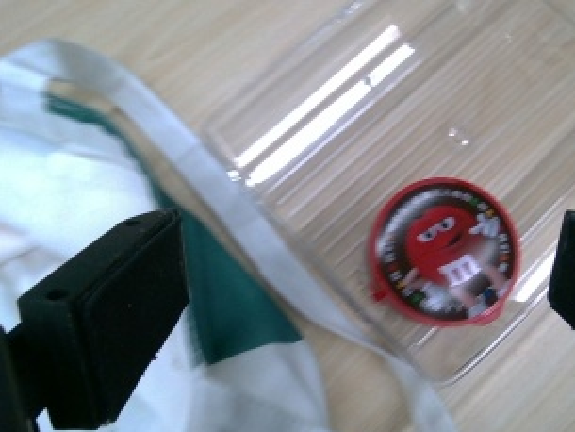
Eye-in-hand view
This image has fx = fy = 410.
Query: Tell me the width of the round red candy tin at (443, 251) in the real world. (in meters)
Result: 0.063
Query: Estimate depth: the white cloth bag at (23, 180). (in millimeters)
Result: 209
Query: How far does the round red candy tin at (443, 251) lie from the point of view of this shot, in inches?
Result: 6.7
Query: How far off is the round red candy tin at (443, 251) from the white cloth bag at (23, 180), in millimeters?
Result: 212
